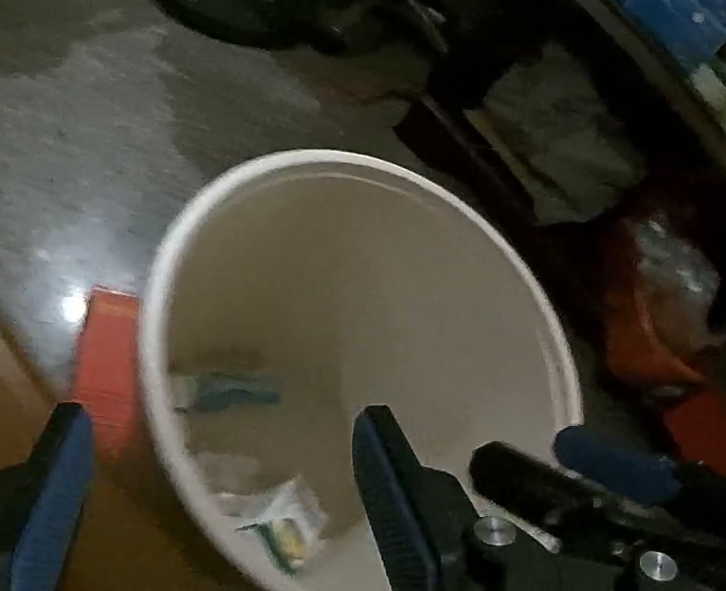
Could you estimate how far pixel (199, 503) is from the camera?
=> Around 0.207 m.
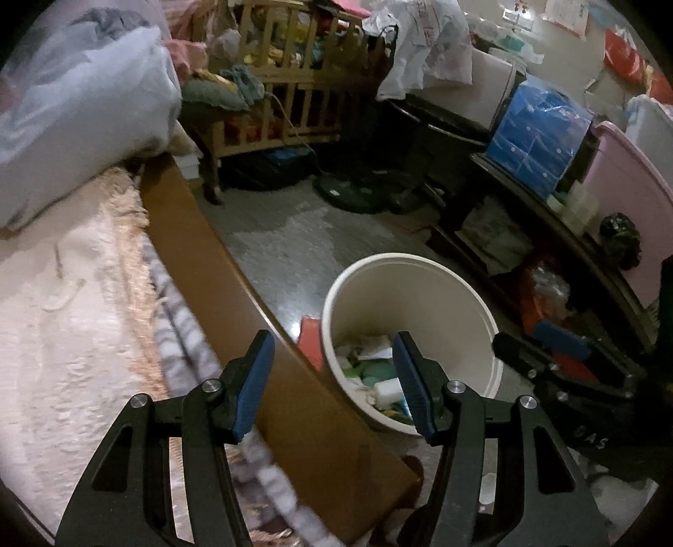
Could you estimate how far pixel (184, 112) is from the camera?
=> Around 0.293 m.
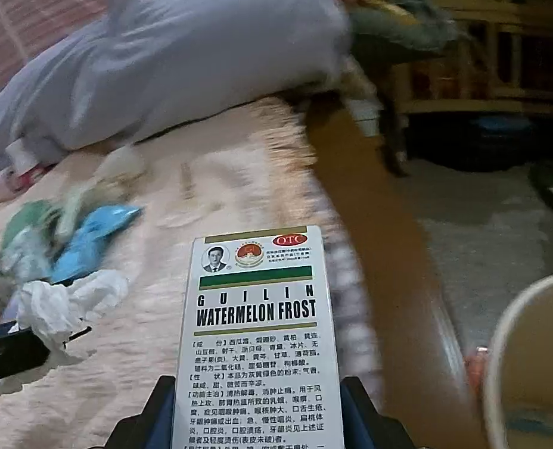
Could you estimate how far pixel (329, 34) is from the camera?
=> Around 0.370 m.
